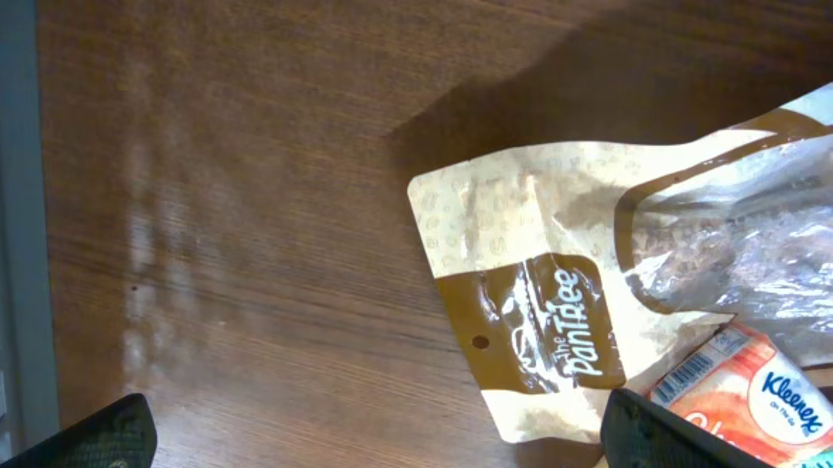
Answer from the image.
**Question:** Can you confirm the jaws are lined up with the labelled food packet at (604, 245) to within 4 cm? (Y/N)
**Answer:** N

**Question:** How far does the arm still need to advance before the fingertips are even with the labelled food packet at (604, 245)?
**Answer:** 8.7 cm in the pointing direction.

